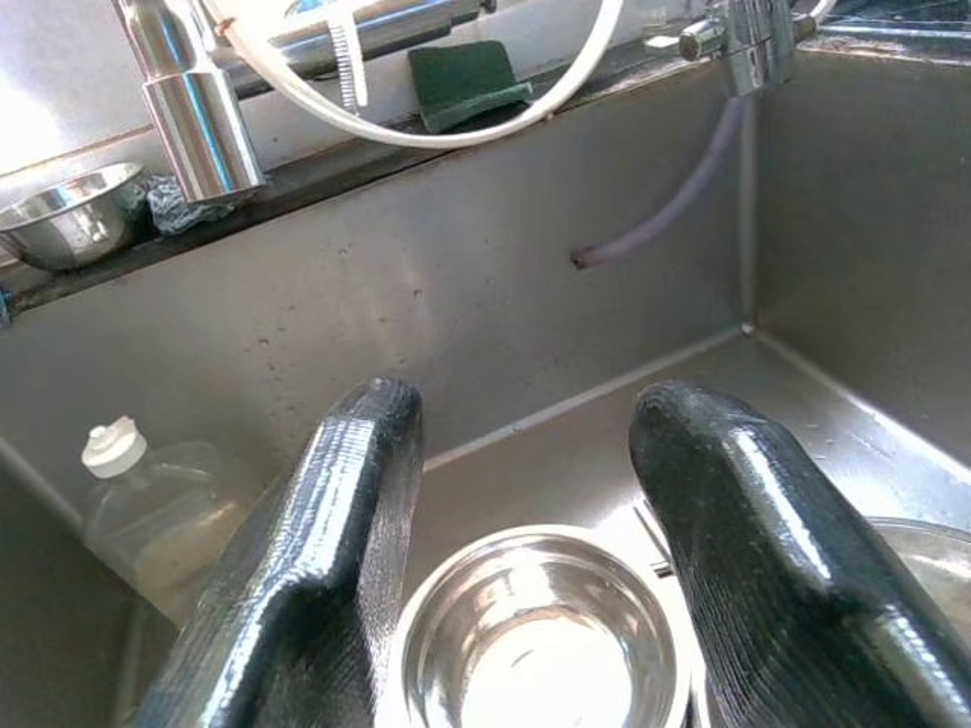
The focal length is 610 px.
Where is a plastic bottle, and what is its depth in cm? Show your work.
Location: (167, 508)
Edge pixels: (114, 569), (185, 444)
Span in the image = √((185 - 114)² + (569 - 444)²) = 144 px
True span ≈ 7.6 cm
Depth = focal length × true span / span in the image = 610 × 7.6 / 144 = 32.2 cm
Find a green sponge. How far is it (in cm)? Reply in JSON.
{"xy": [463, 82], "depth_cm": 36.0}
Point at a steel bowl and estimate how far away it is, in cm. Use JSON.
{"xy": [85, 219], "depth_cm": 31.0}
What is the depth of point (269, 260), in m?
0.337
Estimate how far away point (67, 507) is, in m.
0.367
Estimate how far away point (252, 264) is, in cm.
33.6
